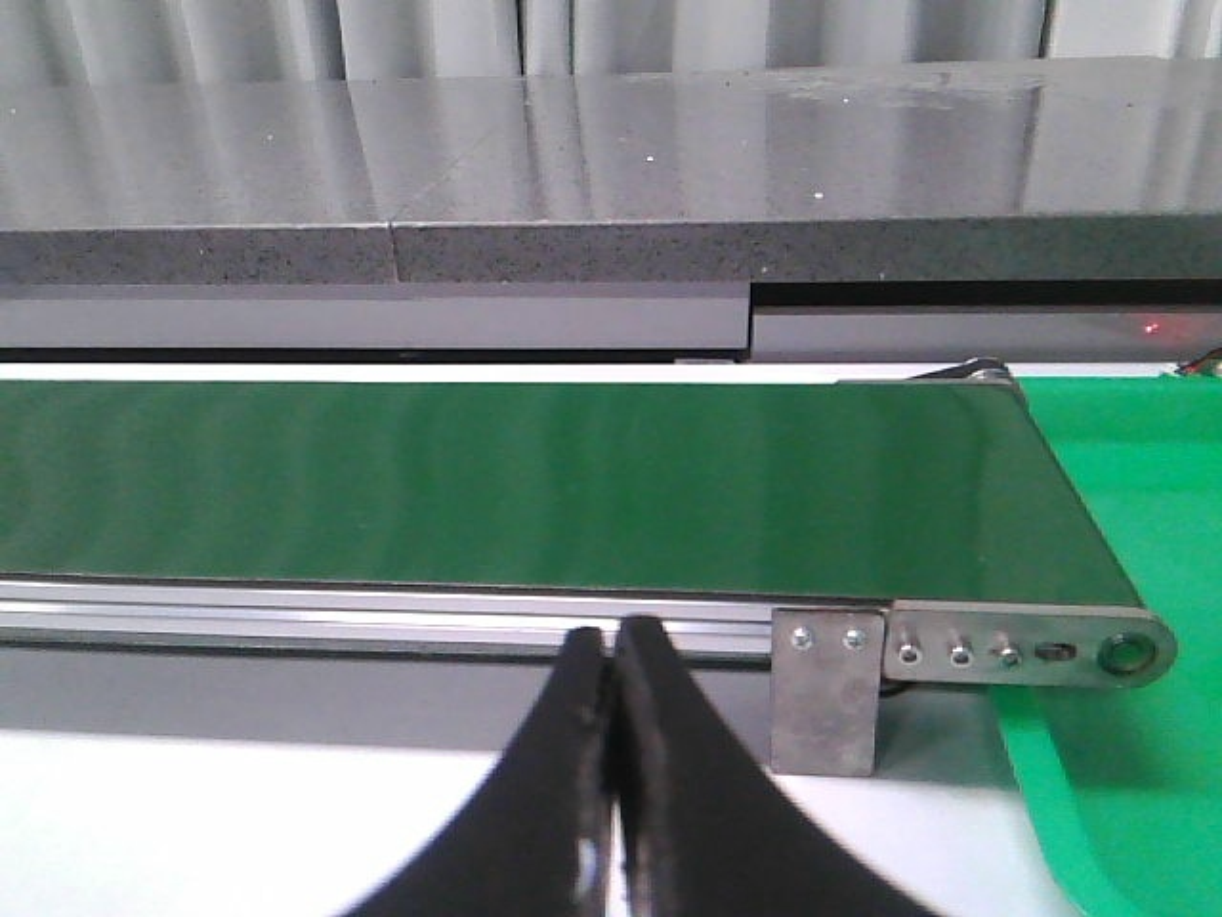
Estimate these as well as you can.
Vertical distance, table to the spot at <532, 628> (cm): 5.7
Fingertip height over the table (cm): 17.3
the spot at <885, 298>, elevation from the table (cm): 3.6
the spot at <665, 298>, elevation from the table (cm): 4.2
